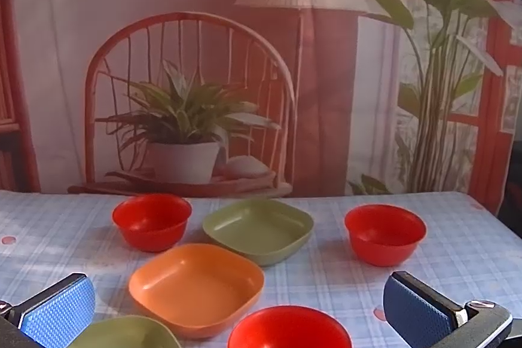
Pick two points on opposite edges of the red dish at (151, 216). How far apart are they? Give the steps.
True size ≈ 10.8 cm
Edges: (115, 223), (186, 223)
Size in pixels = 186 - 115 = 71 px
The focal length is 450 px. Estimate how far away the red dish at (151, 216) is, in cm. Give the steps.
Depth = focal length × true size / size in pixels = 450 × 10.8 / 71 = 68.5 cm
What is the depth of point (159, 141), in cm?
88.1
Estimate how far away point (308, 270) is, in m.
0.596
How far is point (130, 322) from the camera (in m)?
0.465
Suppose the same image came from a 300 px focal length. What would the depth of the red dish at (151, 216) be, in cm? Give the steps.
Depth = focal length × true size / size in pixels = 300 × 10.8 / 71 = 45.6 cm
